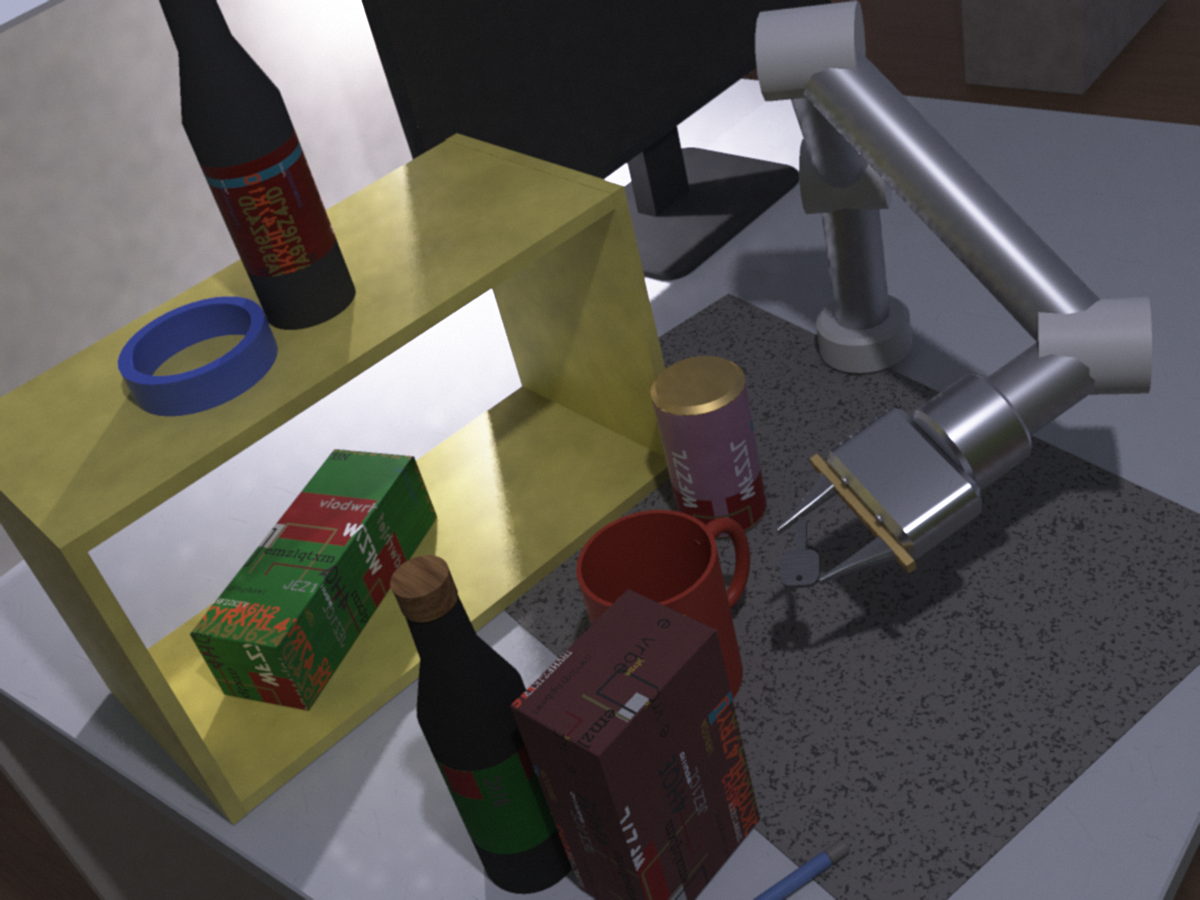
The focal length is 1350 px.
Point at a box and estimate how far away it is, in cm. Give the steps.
Pixel: (316, 579)
Opposite edges: (231, 695), (414, 459)
Size in pixels = sqrt((414 - 231)^2 + (695 - 459)^2) = 299 px
Actual size: about 21.4 cm
Depth = focal length * actual size / size in pixels = 1350 * 21.4 / 299 = 96.6 cm
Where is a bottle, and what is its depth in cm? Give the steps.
Pixel: (478, 733)
Opposite edges: (425, 738), (513, 715)
Size in pixels = sqrt((513 - 425)^2 + (738 - 715)^2) = 91 px
Actual size: about 4.8 cm
Depth = focal length * actual size / size in pixels = 1350 * 4.8 / 91 = 71.2 cm
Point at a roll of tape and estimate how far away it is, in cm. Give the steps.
Pixel: (206, 379)
Opposite edges: (130, 390), (267, 322)
Size in pixels = sqrt((267 - 130)^2 + (390 - 322)^2) = 153 px
Actual size: about 8.9 cm
Depth = focal length * actual size / size in pixels = 1350 * 8.9 / 153 = 78.5 cm
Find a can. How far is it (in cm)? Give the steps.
Pixel: (710, 440)
Opposite edges: (664, 453), (755, 437)
Size in pixels = sqrt((755 - 664)^2 + (453 - 437)^2) = 92 px
Actual size: about 6.4 cm
Depth = focal length * actual size / size in pixels = 1350 * 6.4 / 92 = 93.9 cm
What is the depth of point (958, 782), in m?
0.779
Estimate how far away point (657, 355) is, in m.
0.989
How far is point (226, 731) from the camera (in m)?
0.922
